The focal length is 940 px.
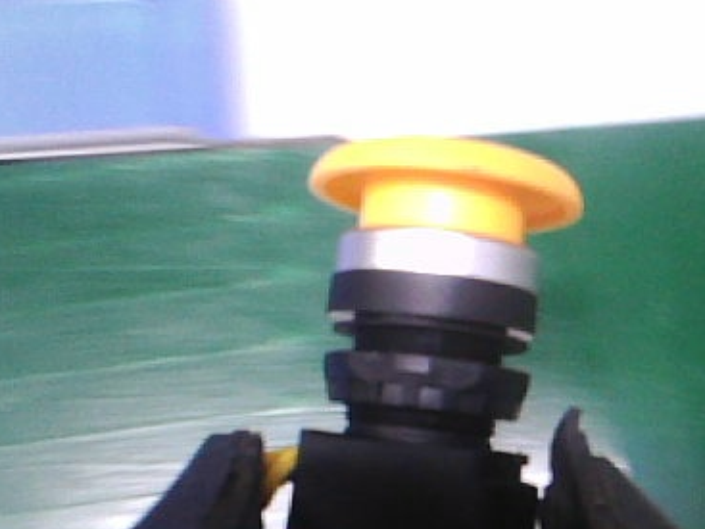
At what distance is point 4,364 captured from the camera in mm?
213

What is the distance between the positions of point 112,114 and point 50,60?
0.028 metres

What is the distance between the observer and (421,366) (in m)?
0.116

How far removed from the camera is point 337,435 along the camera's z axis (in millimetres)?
117

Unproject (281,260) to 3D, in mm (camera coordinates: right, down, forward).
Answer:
(-16, -1, 213)

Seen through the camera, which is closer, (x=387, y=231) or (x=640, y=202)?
(x=387, y=231)

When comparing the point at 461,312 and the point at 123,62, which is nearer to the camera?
the point at 461,312

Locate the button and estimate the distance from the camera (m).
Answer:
(417,453), 0.114 m

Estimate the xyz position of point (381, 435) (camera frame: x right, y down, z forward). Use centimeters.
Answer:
(0.4, 2.2, 11.8)

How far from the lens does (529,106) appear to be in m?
0.292

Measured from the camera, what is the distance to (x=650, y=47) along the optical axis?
29.4 cm

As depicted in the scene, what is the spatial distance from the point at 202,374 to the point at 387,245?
99 millimetres

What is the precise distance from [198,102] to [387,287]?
168mm

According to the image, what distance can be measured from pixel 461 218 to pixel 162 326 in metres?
0.109

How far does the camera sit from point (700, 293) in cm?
20.2

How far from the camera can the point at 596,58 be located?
0.294 meters

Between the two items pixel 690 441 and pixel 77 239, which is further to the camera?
pixel 77 239

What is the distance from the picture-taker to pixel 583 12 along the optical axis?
299 mm
